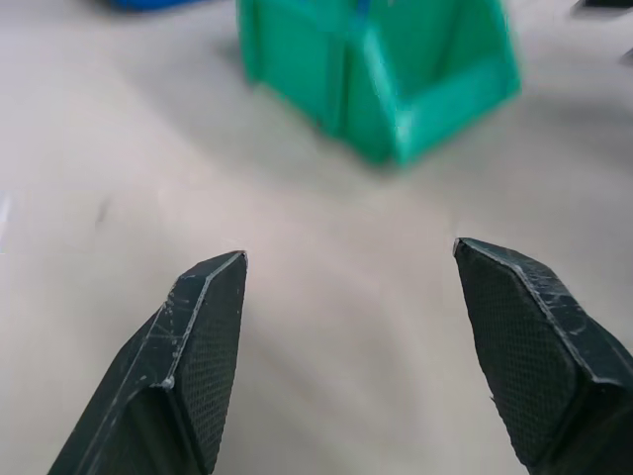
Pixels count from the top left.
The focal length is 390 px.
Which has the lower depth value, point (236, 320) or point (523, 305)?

point (523, 305)

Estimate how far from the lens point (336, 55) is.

roughly 20 cm

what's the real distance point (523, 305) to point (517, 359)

roughly 1 cm

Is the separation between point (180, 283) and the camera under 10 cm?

yes

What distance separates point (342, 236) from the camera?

roughly 18 cm

